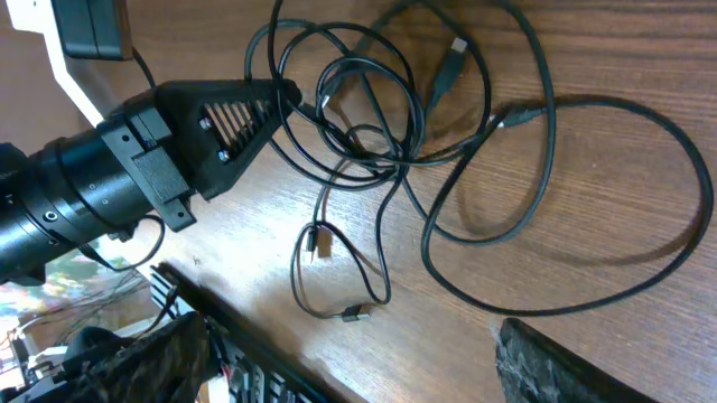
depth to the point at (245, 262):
42 cm.
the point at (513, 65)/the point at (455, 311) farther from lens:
The point at (455, 311).
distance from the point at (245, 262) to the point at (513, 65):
34 cm.
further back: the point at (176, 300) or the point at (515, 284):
The point at (176, 300).
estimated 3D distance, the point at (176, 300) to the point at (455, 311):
42 cm.
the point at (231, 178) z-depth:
22 cm.
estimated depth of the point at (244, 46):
36 cm.
